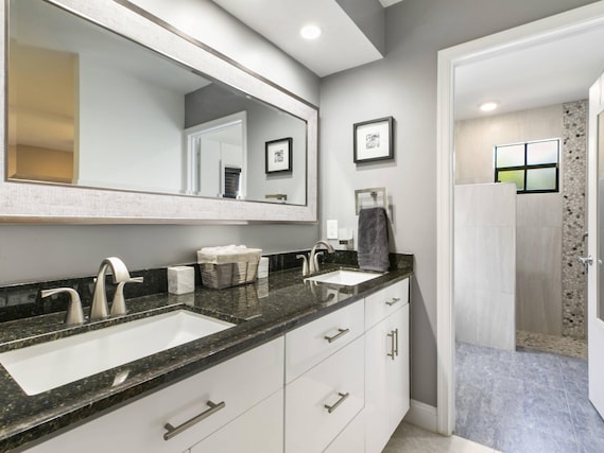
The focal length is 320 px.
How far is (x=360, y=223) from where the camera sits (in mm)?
2118

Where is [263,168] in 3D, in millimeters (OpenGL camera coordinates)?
(-225, 342, -1900)

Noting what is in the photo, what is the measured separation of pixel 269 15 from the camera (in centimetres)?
167

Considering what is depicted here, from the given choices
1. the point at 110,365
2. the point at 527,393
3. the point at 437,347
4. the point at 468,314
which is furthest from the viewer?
the point at 468,314

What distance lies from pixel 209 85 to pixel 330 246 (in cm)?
118

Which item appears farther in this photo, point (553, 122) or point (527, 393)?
point (553, 122)

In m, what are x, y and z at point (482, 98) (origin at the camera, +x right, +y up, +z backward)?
(1.84, 1.31, -3.35)

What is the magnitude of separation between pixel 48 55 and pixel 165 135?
17.3 inches

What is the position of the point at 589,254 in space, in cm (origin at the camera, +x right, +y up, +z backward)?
(184, -18, -212)

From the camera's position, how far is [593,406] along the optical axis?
7.01 feet

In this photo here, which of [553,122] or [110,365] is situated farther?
[553,122]

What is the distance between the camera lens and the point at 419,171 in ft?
6.53

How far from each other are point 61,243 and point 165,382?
2.38ft

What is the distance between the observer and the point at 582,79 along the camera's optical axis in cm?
291

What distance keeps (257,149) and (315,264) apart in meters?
0.78

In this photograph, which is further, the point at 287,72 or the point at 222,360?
the point at 287,72

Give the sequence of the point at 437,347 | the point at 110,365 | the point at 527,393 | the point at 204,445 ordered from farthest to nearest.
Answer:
the point at 527,393 → the point at 437,347 → the point at 110,365 → the point at 204,445

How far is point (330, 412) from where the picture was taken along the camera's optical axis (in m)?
1.18

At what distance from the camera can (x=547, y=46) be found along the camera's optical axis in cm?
237

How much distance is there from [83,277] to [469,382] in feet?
8.73

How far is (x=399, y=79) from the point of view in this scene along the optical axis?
2065 millimetres

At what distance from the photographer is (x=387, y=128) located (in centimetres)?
206

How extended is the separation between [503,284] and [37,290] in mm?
3525
